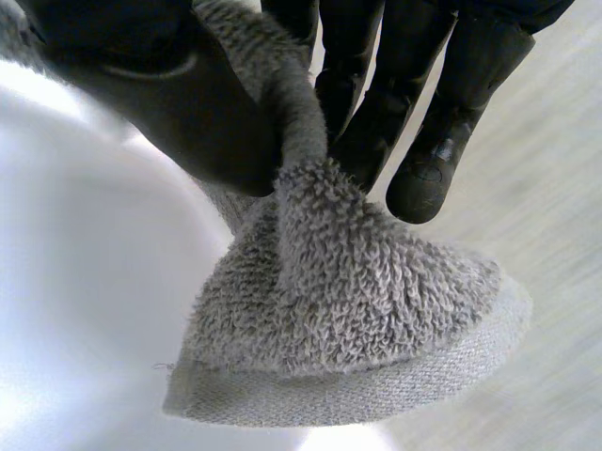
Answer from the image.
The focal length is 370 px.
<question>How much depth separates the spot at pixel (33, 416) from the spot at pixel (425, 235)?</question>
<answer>11.4 inches</answer>
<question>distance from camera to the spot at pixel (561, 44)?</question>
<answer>19.5 inches</answer>
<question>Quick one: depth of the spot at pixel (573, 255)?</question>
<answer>18.6 inches</answer>
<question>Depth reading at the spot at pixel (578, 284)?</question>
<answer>18.4 inches</answer>
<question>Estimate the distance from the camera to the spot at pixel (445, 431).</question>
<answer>20.4 inches</answer>
